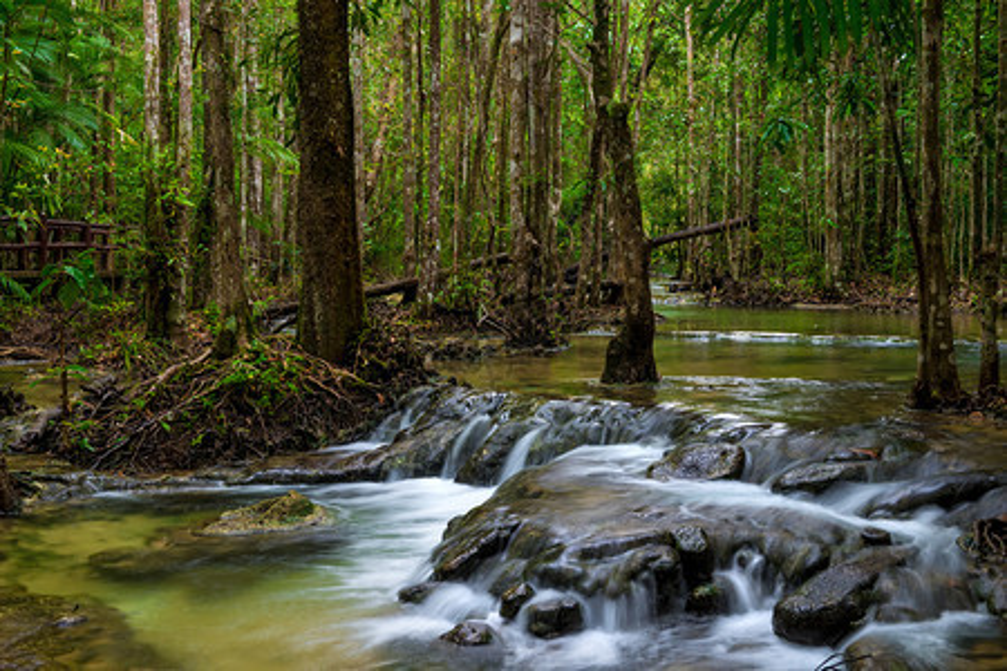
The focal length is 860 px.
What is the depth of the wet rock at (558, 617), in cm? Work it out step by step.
Opposite edges: (525, 617), (584, 617)
Physical span ≈ 32.7 cm
Apparent span = 584 - 525 = 59 px
Distance from the camera = focal length · physical span / apparent span = 860 · 32.7 / 59 = 476.6 cm
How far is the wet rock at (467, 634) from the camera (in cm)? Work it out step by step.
Opposite edges: (440, 635), (494, 634)
Physical span ≈ 29.8 cm
Apparent span = √((494 - 440)² + (635 - 634)²) = 54 px
Distance from the camera = focal length · physical span / apparent span = 860 · 29.8 / 54 = 474.6 cm
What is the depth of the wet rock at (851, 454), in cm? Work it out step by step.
Opposite edges: (826, 455), (878, 453)
Physical span ≈ 38.0 cm
Apparent span = √((878 - 826)² + (455 - 453)²) = 52 px
Distance from the camera = focal length · physical span / apparent span = 860 · 38.0 / 52 = 628.5 cm
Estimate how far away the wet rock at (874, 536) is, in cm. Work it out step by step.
Opposite edges: (859, 536), (891, 536)
Physical span ≈ 18.8 cm
Apparent span = 891 - 859 = 32 px
Distance from the camera = focal length · physical span / apparent span = 860 · 18.8 / 32 = 505.2 cm
